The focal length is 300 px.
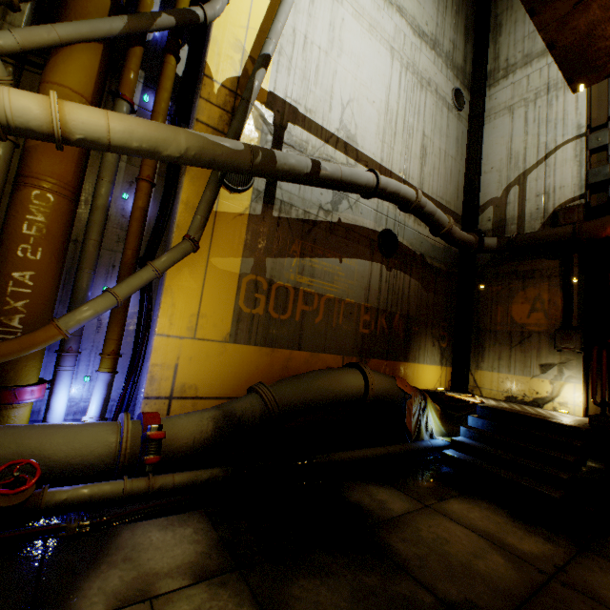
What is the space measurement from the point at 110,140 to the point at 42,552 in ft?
14.8

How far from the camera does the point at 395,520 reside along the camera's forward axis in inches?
157

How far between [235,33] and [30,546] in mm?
8530

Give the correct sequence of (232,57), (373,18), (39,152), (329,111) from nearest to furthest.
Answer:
(39,152) < (232,57) < (329,111) < (373,18)

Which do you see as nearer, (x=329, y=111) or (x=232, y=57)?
(x=232, y=57)

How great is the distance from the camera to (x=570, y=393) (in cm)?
800

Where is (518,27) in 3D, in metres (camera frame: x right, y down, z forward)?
(7.59, -9.90, 10.87)

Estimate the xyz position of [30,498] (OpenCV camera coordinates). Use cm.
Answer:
(-273, 192, 303)

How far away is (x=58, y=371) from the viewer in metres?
4.50

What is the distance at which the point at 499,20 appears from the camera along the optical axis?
452 inches

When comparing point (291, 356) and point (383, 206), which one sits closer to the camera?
point (291, 356)

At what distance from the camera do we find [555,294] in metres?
8.63

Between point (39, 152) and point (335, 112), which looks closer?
point (39, 152)

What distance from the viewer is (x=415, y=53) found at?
975cm

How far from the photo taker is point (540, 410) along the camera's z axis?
26.0ft

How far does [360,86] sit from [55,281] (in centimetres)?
851

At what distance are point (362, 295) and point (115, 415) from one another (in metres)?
5.94

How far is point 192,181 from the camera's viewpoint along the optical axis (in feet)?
18.5

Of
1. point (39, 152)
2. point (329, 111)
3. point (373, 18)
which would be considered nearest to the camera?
point (39, 152)

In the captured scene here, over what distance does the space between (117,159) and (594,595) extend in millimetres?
8273

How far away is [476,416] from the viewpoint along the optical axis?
7.09 m

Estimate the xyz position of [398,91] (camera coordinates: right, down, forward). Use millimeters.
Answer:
(2838, -6468, 9219)

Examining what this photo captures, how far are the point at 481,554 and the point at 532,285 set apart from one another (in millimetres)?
8121
